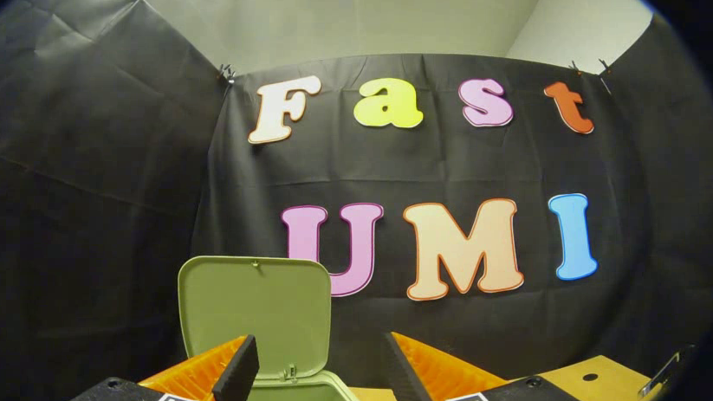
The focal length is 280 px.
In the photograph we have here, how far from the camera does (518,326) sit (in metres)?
0.62

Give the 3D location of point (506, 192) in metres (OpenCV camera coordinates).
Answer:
(0.448, -0.031, 0.730)

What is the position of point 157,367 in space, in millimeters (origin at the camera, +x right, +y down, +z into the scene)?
(-573, 564, 498)

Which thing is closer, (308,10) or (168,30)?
(168,30)

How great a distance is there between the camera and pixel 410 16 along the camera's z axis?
1.47m

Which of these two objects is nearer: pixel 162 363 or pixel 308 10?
pixel 162 363

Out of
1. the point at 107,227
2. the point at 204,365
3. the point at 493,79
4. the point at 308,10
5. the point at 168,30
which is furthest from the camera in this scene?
the point at 308,10

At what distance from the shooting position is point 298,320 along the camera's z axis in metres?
0.31

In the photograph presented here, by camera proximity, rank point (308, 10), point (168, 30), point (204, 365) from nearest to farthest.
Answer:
1. point (204, 365)
2. point (168, 30)
3. point (308, 10)

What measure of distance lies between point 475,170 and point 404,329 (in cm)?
55.6

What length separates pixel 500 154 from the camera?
2.504 feet

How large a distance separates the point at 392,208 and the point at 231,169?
1.847 ft

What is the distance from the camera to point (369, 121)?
34.07 inches

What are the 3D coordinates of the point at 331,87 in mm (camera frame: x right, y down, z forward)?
(-82, -478, 933)

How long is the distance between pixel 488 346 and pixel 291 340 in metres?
0.63

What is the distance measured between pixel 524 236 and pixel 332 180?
60.6 cm

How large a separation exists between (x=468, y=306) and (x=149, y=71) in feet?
3.90

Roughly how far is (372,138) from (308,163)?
21.9 centimetres

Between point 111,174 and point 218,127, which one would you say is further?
point 218,127

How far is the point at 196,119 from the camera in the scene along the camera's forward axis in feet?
2.64

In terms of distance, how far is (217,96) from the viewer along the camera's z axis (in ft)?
3.04

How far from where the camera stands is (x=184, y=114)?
742 mm

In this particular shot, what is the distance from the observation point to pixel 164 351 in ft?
1.81
